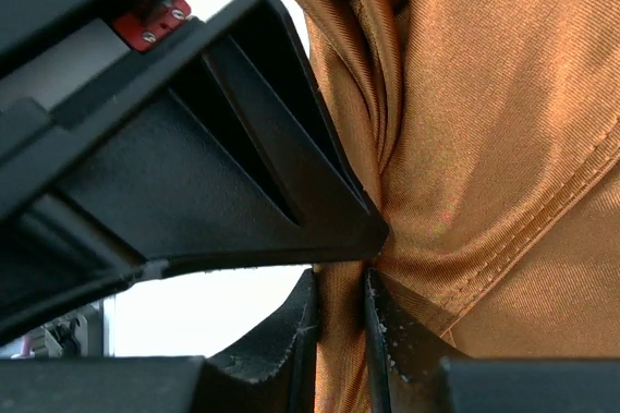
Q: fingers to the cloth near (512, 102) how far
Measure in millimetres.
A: 79 millimeters
